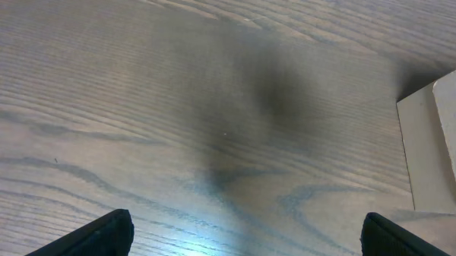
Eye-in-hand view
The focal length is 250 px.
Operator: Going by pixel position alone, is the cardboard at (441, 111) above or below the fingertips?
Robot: above
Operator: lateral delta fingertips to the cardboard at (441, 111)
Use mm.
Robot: right 194
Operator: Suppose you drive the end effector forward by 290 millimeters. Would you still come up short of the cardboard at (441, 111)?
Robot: no
